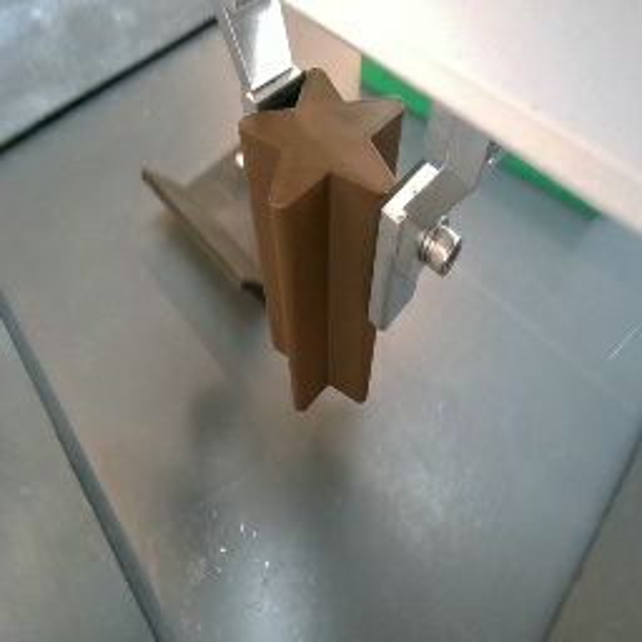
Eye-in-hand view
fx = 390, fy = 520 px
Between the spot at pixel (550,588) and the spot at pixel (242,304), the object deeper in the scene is the spot at pixel (242,304).
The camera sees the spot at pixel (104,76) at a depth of 406 millimetres.
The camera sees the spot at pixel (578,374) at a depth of 240 millimetres.
